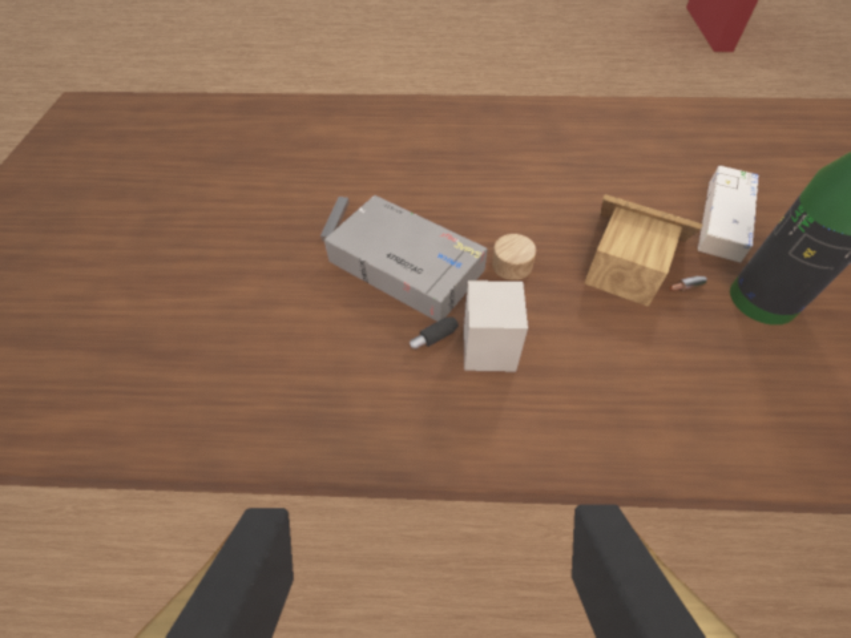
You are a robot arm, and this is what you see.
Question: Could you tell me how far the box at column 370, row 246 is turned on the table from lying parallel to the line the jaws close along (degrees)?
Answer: 35

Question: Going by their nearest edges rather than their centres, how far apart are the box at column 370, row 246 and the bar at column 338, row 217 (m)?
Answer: 0.016

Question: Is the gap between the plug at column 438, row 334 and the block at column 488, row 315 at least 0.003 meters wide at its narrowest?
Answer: yes

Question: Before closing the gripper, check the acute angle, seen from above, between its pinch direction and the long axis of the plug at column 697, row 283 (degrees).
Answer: 15

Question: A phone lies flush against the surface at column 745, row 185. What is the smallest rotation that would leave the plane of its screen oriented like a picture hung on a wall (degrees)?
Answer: 90

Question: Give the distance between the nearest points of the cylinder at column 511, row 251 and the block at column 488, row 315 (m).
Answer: 0.055

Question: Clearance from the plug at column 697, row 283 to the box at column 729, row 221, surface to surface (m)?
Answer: 0.041

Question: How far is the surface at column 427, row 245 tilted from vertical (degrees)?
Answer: 90

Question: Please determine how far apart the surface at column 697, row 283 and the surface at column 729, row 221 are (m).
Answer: 0.084

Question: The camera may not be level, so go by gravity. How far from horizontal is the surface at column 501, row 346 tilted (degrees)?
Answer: 90

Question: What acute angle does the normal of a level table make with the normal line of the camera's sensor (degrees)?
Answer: 36

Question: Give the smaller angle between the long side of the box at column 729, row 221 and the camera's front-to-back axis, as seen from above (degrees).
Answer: 25

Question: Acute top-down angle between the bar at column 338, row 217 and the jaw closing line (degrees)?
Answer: 78

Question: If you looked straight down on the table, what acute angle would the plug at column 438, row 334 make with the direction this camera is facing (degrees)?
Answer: 57

